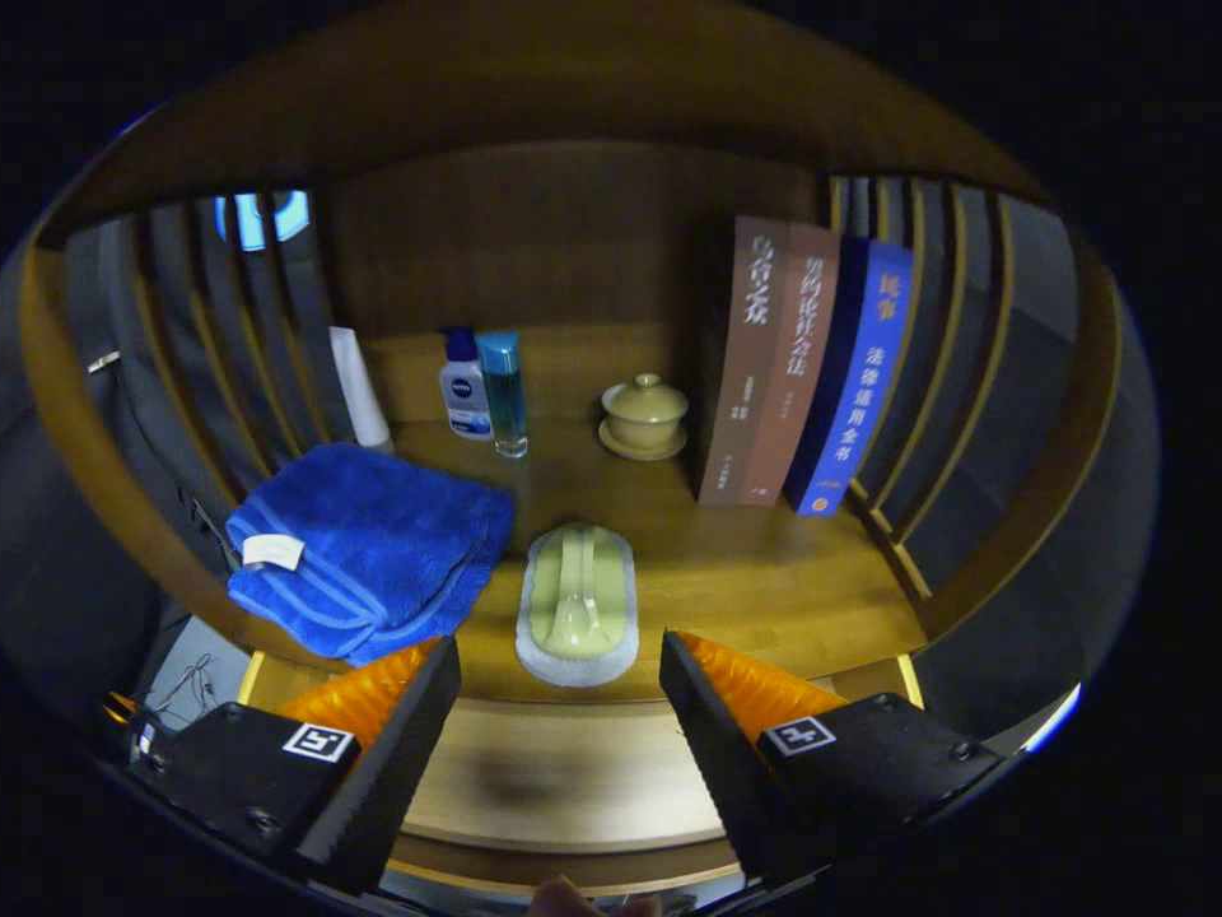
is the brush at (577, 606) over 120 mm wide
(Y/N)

N.

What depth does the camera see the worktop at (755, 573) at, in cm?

Around 27.8 cm.

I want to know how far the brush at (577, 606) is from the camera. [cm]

Around 21.2 cm.

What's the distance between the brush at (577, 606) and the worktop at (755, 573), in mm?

Around 150 mm.

